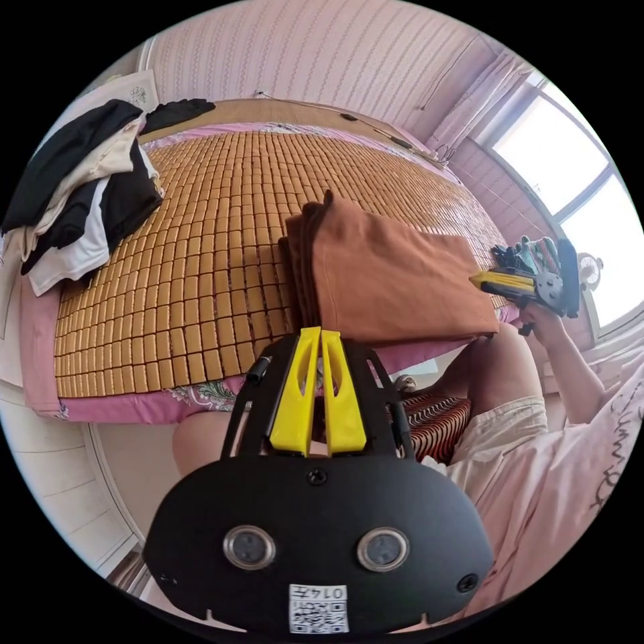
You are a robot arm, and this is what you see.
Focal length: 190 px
Tell me if pixel x=220, y=272 is nearer to the camera than 66 centimeters. Reply YES or NO. YES
What's the distance to pixel x=232, y=171 from the camera position? A rough figure will do. 39 centimeters
Going by depth from the camera, is pixel x=460, y=199 the nearer one relative to pixel x=245, y=281? Reply YES or NO. NO
depth of pixel x=211, y=250
A rough figure will do. 31 centimeters
